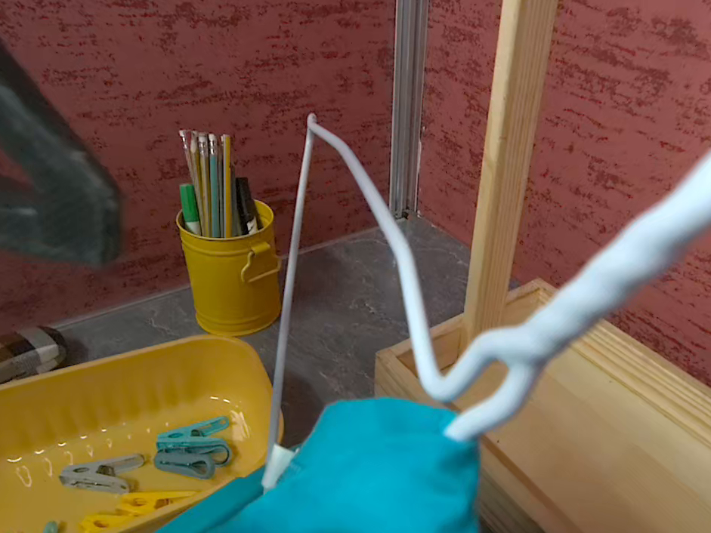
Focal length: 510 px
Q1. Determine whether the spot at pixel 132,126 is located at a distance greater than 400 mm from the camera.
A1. yes

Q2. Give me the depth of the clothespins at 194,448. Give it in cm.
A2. 45.4 cm

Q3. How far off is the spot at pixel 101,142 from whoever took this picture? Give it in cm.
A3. 63.2 cm

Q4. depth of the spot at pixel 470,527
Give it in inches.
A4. 3.0 in

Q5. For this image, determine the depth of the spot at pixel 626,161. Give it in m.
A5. 0.511 m

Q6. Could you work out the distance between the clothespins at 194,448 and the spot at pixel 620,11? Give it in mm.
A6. 550 mm

